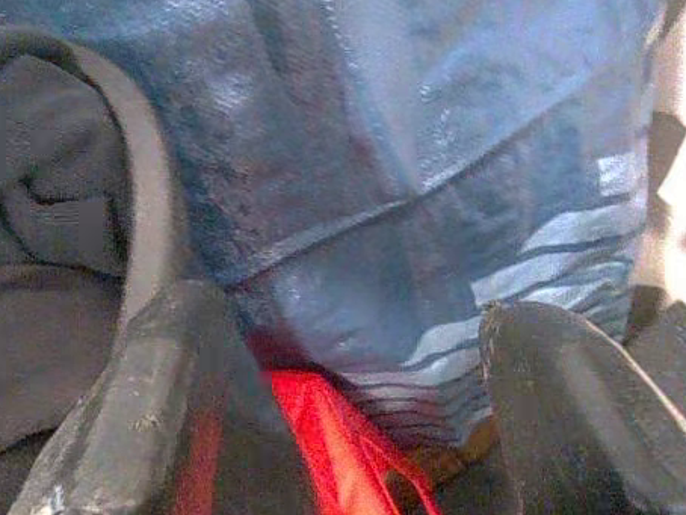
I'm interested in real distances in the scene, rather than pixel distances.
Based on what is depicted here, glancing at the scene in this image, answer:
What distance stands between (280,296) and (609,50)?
0.851 ft

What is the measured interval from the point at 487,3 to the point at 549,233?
233 mm

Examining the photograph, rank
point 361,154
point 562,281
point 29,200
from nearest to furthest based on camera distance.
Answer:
point 29,200 → point 361,154 → point 562,281

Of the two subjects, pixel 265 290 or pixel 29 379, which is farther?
pixel 265 290

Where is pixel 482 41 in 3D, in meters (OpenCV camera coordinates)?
(0.075, -0.118, 0.340)

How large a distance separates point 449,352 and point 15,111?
0.435 m

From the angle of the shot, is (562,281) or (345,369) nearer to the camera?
(345,369)

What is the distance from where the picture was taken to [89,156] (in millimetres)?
162

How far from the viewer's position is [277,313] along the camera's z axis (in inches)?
15.07

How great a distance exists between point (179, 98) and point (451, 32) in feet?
0.483

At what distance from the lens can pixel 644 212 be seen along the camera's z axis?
0.573 meters

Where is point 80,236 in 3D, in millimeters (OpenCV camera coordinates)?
(-69, -6, 158)

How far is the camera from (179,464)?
62mm

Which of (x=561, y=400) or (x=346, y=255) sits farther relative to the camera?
(x=346, y=255)

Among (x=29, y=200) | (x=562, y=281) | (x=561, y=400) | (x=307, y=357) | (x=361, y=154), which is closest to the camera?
(x=561, y=400)

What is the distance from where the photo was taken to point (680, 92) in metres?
0.570

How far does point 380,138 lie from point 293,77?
63mm

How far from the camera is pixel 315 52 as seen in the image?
0.288m

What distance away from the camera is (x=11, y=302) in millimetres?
140

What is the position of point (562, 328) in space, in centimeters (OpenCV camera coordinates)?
(2.9, 0.9, 8.4)

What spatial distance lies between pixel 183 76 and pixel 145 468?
0.235m

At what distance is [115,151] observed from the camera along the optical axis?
6.50 inches

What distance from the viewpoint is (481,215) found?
16.99 inches
